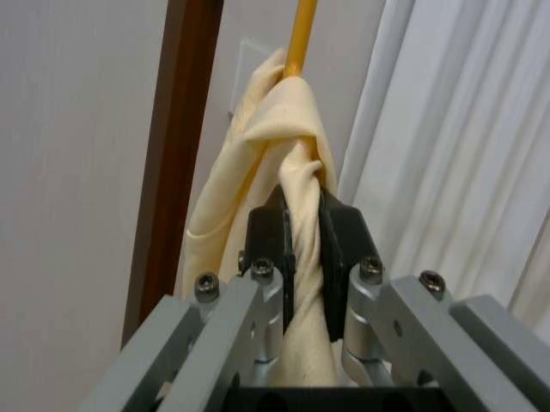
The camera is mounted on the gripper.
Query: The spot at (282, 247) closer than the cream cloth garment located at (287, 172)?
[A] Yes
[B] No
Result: [A] Yes
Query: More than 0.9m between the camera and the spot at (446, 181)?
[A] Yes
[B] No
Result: [B] No
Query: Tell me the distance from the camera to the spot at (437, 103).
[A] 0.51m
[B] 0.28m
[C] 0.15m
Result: [A] 0.51m
